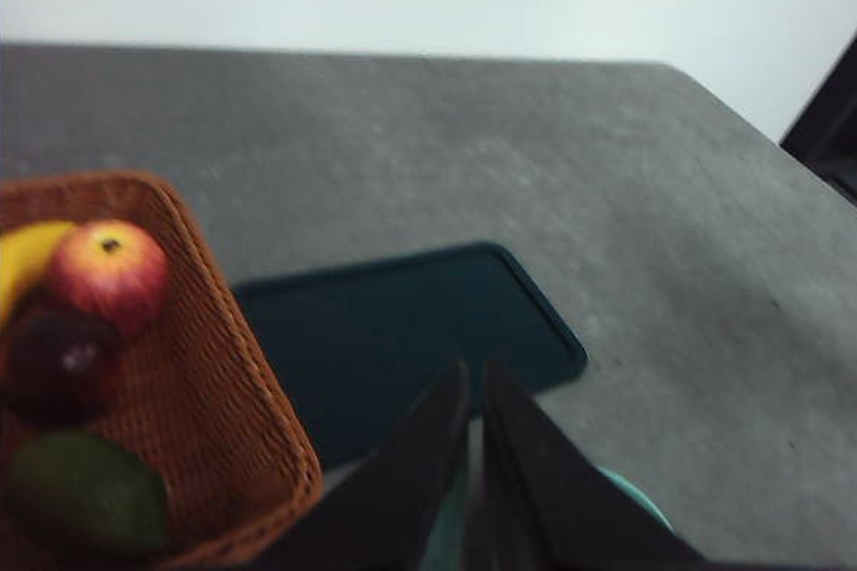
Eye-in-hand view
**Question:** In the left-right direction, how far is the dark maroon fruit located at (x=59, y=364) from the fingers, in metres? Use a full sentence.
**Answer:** The lateral move that lines the hand up with the dark maroon fruit located at (x=59, y=364) is 0.223 metres to the left.

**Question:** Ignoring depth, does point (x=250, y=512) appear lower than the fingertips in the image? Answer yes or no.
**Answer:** Yes.

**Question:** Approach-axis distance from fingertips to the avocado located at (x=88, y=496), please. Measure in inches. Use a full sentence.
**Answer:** In the gripper's forward direction, the gap from the tips to the avocado located at (x=88, y=496) measures 5.9 inches.

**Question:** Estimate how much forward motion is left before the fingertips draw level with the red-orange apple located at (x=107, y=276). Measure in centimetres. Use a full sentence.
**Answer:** Along the tool axis, the red-orange apple located at (x=107, y=276) sits beyond the tool tip by 25.3 centimetres.

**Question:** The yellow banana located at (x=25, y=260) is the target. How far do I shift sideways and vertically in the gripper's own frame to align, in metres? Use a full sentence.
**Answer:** The gripper should go 0.279 metres to the left and 0.097 metres down.

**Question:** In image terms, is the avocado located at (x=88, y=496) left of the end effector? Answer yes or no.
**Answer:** yes

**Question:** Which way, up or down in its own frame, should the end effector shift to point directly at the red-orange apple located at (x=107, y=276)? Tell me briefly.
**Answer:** You'd move down.

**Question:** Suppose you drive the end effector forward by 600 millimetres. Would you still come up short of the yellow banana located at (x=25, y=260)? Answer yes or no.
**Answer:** no

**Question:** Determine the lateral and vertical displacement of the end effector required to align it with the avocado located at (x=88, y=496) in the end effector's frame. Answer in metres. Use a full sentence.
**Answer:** It's 0.189 metres to the left and 0.168 metres down in the gripper's frame.

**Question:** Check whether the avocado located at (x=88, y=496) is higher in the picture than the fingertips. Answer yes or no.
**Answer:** No.

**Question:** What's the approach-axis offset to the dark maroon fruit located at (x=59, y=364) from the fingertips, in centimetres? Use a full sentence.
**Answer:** For the fingertips to be even with the dark maroon fruit located at (x=59, y=364), the arm must advance 20.2 centimetres.

